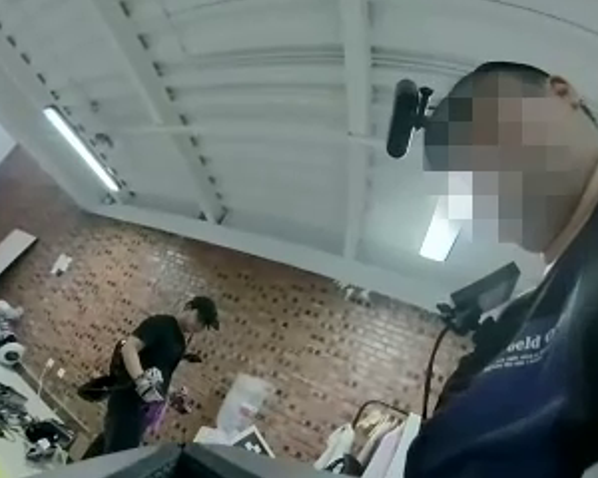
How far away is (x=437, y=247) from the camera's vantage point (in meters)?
2.121

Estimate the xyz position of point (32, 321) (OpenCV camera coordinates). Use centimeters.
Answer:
(-330.8, 99.3, 272.2)

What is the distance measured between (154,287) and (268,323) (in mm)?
1340

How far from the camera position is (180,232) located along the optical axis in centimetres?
343.3

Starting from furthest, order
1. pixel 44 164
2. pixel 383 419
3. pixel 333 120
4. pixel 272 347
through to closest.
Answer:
pixel 44 164 > pixel 272 347 > pixel 333 120 > pixel 383 419

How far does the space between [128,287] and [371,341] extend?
2.581 metres

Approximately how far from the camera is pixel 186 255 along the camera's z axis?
10.561ft

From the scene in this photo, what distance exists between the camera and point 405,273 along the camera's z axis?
291.9cm

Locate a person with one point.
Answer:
(160,365)

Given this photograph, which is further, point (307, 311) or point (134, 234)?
point (134, 234)

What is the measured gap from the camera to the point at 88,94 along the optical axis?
2462 mm

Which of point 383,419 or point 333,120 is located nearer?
point 383,419

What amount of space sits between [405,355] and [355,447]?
972mm

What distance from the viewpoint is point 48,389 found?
2210mm

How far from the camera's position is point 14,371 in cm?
225.4

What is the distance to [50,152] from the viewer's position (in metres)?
2.969

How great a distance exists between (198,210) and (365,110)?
96.83 inches

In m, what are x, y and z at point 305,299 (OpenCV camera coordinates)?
(0.076, 0.549, 2.826)
